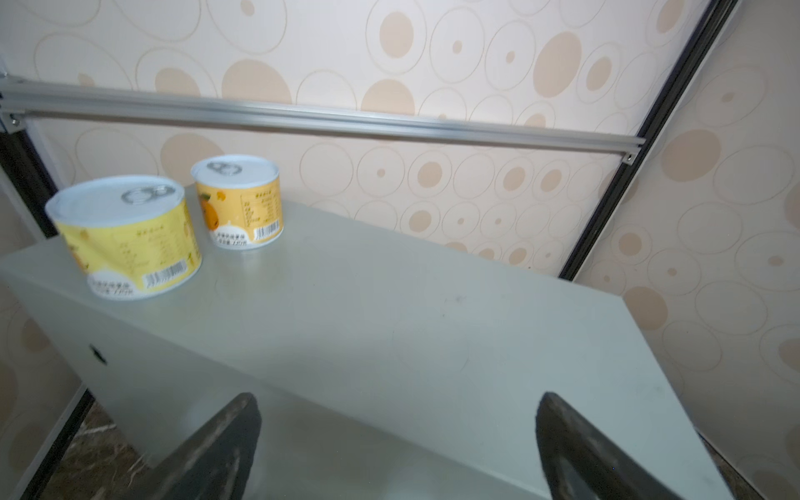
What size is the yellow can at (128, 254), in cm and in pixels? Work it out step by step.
Real size ≈ 9.4 cm
Opposite edges: (109, 177), (140, 298)
Apparent size = √((140 − 109)² + (298 − 177)²) = 125 px
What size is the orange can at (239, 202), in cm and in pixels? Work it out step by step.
Real size ≈ 9.7 cm
Opposite edges: (232, 154), (246, 249)
Apparent size = √((246 − 232)² + (249 − 154)²) = 96 px
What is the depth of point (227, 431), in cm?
7.7
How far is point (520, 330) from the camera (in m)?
0.24
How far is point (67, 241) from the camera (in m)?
0.19
